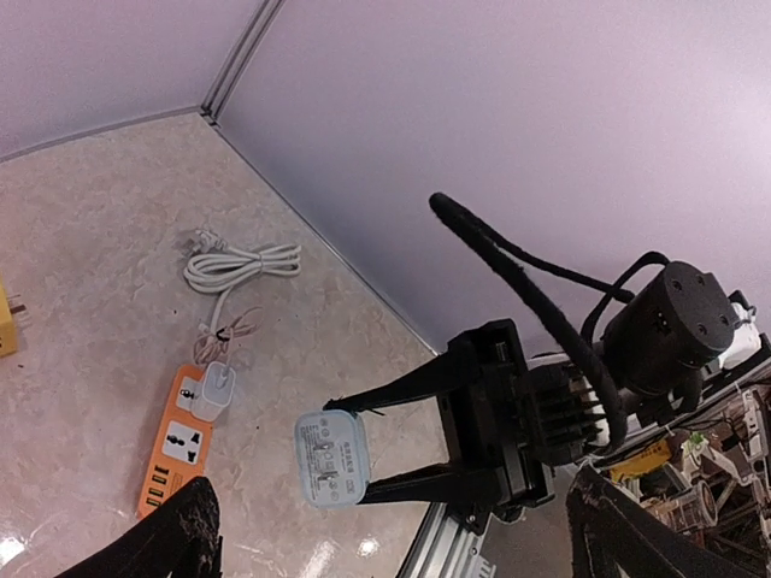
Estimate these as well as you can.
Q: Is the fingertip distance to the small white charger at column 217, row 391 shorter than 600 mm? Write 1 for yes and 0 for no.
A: 1
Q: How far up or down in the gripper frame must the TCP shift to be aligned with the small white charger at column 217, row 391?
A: 148 mm down
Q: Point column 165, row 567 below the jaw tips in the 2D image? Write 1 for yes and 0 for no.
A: 1
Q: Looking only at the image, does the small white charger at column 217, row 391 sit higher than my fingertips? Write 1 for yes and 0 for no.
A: 1
